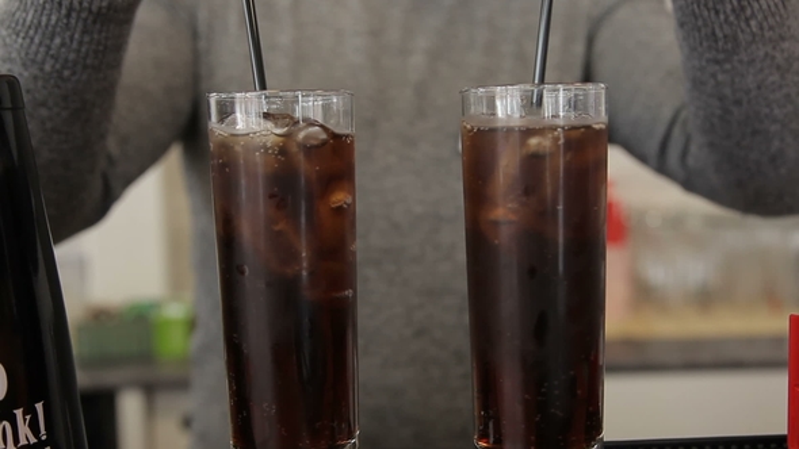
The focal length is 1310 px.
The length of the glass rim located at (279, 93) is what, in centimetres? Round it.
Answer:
6 cm
